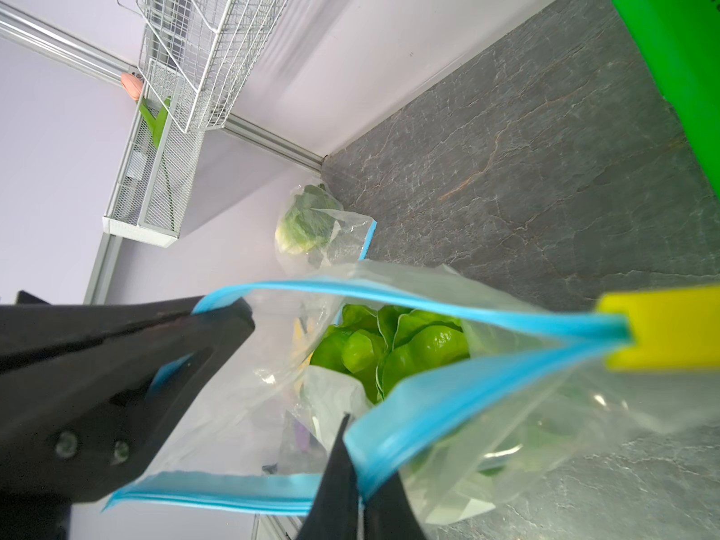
please estimate depth for point (x=348, y=514)
Round it. Tell me briefly. Answer: 6 cm or so.
please estimate depth for point (x=321, y=52)
Round it. Tell me briefly. Answer: 50 cm or so.
please estimate depth for point (x=236, y=162)
Round it. Tell me briefly. Answer: 71 cm or so.
please estimate depth for point (x=678, y=452)
Round it. Tell me briefly. Answer: 21 cm or so.
please estimate depth for point (x=96, y=109)
Round it. Tell me briefly. Answer: 57 cm or so.
